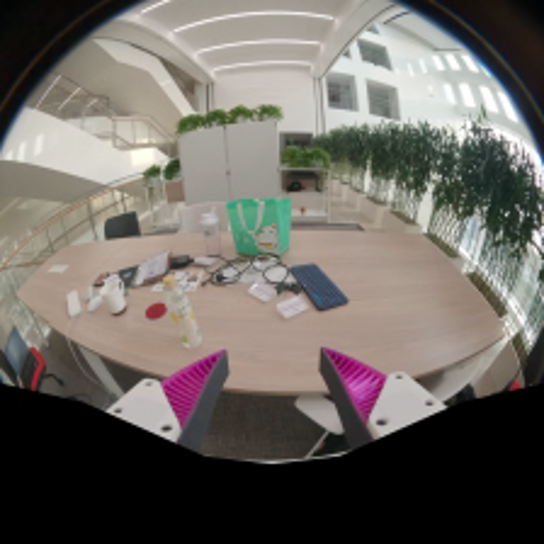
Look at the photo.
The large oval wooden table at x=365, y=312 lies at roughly 64.0 cm from the camera.
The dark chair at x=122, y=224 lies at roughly 166.5 cm from the camera.
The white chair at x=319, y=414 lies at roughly 41.5 cm from the camera.
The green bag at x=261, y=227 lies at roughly 91.2 cm from the camera.
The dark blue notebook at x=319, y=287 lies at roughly 75.4 cm from the camera.
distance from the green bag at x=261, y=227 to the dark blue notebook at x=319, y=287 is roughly 36.9 cm
